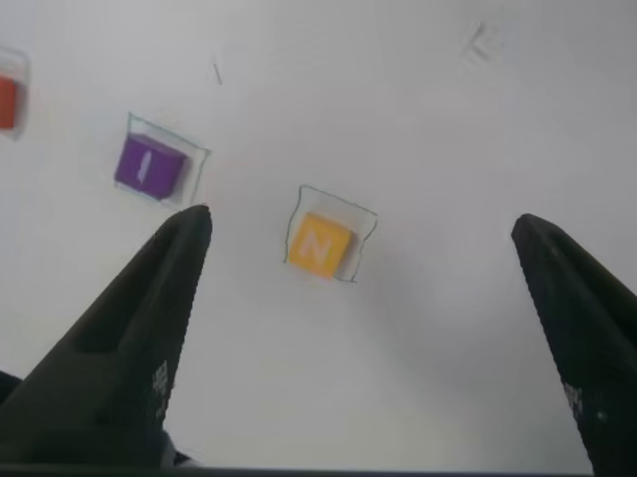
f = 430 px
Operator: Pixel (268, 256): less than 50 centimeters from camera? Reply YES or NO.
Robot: YES
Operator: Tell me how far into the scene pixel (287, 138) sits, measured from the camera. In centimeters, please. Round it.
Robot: That's 26 centimeters.
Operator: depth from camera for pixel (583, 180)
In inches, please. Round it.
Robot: About 10 inches.
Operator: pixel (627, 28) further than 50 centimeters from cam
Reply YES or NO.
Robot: NO
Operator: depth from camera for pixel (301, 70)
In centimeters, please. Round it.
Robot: 25 centimeters or so.
